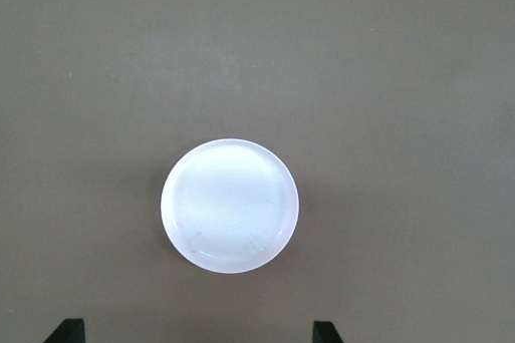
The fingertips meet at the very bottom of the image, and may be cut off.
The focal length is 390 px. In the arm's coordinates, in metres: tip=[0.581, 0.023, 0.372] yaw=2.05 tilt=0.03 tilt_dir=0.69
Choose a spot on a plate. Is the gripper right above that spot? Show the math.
Plate: at (229, 197)
Going straight down, the gripper lands at: (215, 193)
Gap right in the image ≈ 0.018 m
Gap up in the image ≈ -0.005 m
Image right, in the arm's axes = (cos(yaw), sin(yaw)) = (cos(2.05), sin(2.05)) = (-0.461, 0.887)
Image up, in the arm's axes = (-sin(yaw), cos(yaw)) = (-0.887, -0.461)
Move = gap right × image right + gap up × image up = 0.018 × (-0.461, 0.887) + (-0.005) × (-0.887, -0.461) = (-0.004, 0.018) m
Goal = tip + move = (0.581, 0.023) + (-0.004, 0.018) = (0.577, 0.041) m
Length of the move = √((-0.004)² + 0.018²) = 0.018 m
Lined up (within 0.02 m)? 0.018 < 0.02, so yes
